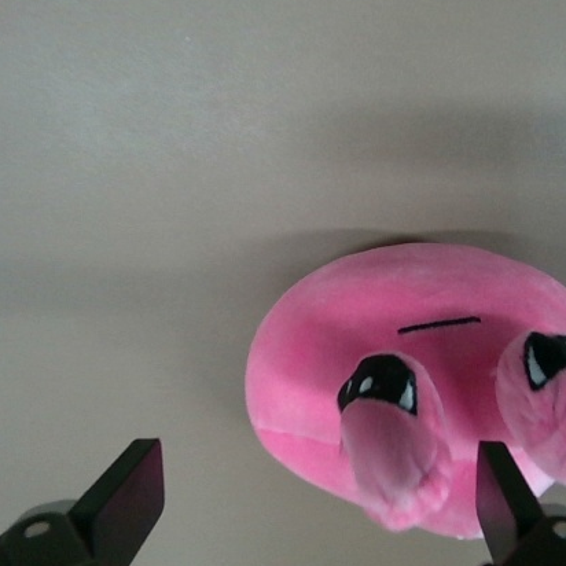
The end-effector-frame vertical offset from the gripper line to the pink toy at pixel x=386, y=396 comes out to 0.02 m up.
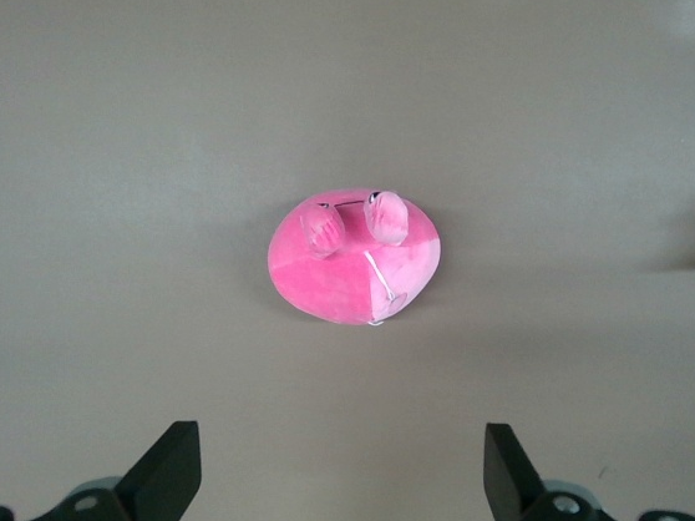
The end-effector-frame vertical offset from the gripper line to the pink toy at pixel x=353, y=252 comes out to 0.05 m up.
